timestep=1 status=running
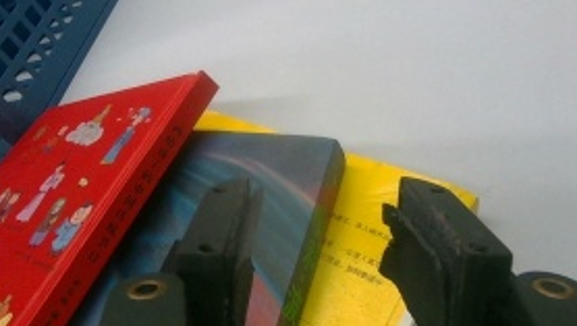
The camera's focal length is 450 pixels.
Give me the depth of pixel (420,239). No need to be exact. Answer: 84 millimeters
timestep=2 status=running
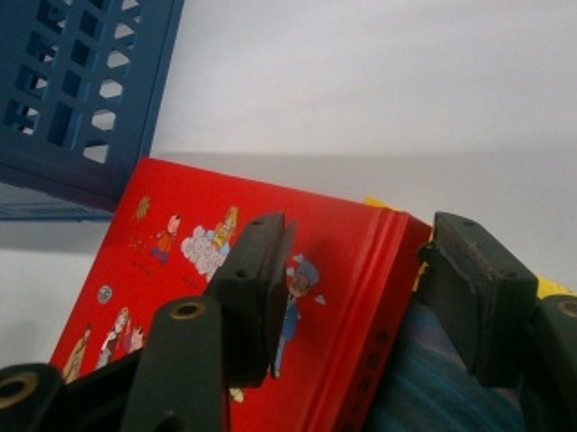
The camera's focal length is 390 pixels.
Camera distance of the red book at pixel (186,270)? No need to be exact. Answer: 152 millimeters
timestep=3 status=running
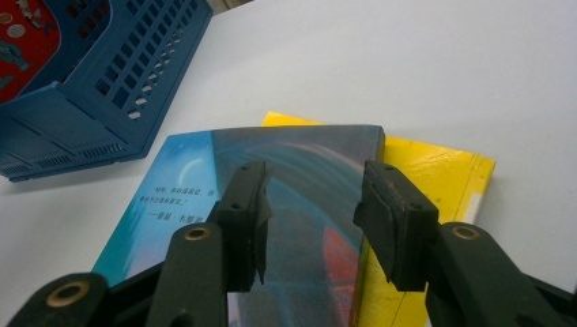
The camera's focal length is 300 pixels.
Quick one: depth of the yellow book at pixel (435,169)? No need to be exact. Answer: 147 millimeters
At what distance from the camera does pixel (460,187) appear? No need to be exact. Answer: 139 millimeters
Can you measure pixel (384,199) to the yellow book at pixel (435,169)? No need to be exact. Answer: 80 millimeters
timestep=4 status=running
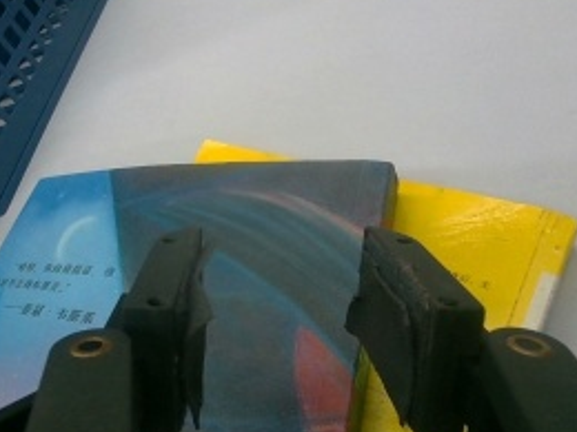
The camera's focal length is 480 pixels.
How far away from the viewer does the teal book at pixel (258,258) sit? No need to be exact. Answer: 150 millimeters
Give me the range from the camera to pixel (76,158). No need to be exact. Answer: 280 millimeters
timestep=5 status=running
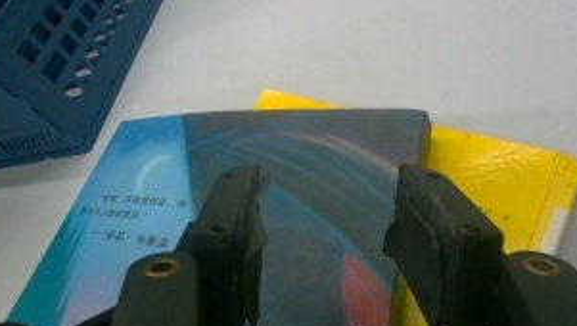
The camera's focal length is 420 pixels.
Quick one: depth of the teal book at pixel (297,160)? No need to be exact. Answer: 161 millimeters
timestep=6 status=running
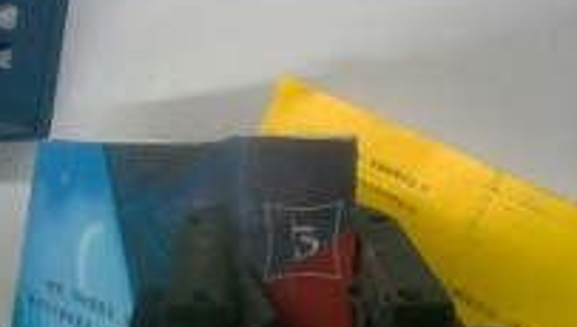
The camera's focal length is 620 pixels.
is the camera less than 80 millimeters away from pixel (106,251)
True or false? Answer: False
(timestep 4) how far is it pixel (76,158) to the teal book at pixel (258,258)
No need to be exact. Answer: 182 millimeters
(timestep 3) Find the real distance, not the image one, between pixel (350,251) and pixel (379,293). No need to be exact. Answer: 23 millimeters
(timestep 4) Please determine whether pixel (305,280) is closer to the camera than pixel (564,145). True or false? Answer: True
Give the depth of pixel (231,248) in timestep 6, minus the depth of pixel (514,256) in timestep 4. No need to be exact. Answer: -54 millimeters
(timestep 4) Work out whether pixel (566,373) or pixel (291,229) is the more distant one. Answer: Pixel (291,229)
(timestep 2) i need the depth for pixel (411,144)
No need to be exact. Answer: 154 millimeters
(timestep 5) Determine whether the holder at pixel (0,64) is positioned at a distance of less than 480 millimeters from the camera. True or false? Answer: True
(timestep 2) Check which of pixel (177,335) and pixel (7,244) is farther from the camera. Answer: Pixel (7,244)
